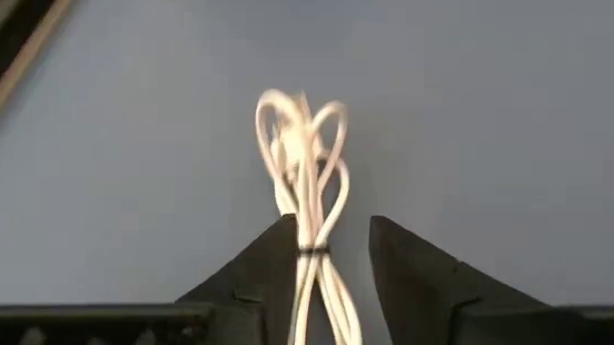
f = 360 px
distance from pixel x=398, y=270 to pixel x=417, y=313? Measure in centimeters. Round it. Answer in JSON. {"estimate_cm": 1}
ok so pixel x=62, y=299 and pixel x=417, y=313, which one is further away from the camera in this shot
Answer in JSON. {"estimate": "pixel x=62, y=299"}
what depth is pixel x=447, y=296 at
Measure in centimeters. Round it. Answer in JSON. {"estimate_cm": 6}
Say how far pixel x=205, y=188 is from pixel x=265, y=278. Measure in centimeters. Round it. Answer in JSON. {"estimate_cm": 8}
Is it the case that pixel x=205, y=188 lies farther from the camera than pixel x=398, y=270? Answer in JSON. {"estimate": true}
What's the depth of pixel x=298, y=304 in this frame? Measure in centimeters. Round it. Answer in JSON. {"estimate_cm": 11}
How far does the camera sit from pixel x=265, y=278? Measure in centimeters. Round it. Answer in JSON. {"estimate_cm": 7}
